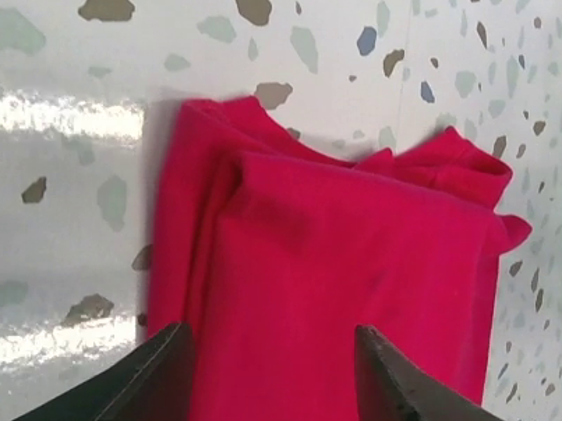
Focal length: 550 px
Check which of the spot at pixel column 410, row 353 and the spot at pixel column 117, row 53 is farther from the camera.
The spot at pixel column 410, row 353 lies farther out.
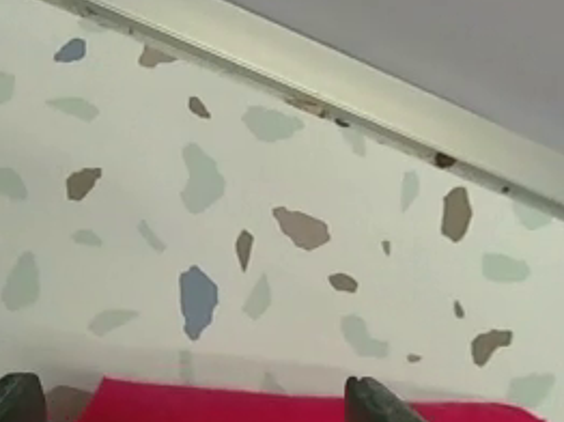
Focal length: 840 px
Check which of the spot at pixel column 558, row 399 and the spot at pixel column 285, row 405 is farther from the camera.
The spot at pixel column 558, row 399 lies farther out.
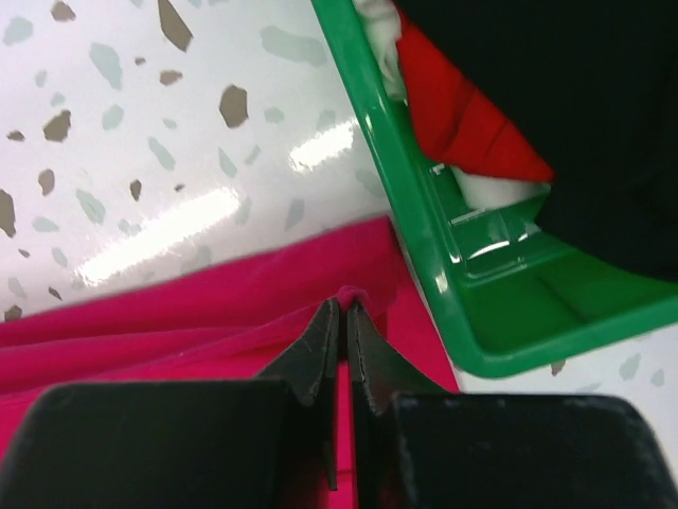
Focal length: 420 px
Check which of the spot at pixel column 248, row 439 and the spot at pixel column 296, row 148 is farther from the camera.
The spot at pixel column 296, row 148 lies farther out.
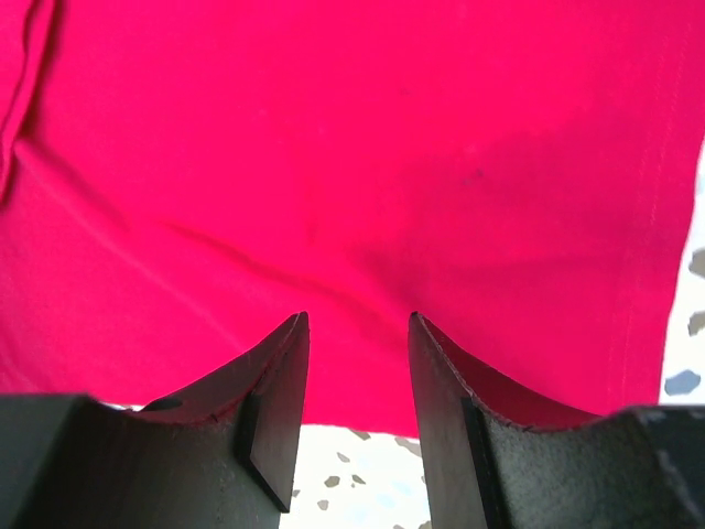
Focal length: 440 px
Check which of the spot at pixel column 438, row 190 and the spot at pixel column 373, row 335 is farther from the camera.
The spot at pixel column 373, row 335 lies farther out.
